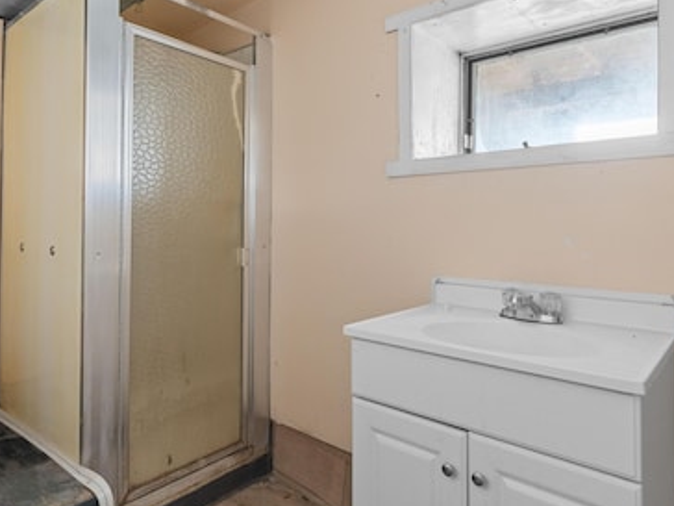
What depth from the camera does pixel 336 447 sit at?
6.33 ft

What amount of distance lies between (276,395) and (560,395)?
1410 millimetres

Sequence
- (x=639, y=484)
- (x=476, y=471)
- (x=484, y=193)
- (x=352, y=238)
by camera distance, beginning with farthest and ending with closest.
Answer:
(x=352, y=238) → (x=484, y=193) → (x=476, y=471) → (x=639, y=484)

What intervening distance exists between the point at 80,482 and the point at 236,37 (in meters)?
1.85

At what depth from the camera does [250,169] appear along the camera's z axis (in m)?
2.07

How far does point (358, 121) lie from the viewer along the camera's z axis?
70.8 inches

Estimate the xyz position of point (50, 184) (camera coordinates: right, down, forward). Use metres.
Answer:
(-1.06, -0.26, 1.74)

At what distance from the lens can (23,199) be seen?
75.5 inches

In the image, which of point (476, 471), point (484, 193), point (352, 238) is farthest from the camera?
point (352, 238)

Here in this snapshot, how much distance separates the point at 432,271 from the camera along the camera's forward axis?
165 centimetres

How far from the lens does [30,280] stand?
188 centimetres

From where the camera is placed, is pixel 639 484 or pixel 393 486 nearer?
pixel 639 484

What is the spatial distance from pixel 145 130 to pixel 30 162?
21.7 inches

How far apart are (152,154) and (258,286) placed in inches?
28.3

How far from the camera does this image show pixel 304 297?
204 cm

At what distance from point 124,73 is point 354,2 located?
0.89 meters

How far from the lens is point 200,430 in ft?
6.44

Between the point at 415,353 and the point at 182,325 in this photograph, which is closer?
the point at 415,353

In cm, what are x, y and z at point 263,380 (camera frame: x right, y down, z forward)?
(-33, 55, 217)

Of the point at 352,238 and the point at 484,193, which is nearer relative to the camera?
the point at 484,193

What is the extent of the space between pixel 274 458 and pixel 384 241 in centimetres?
108

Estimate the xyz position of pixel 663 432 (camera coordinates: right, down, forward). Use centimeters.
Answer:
(72, 39, 112)

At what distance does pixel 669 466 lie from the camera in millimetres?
1172
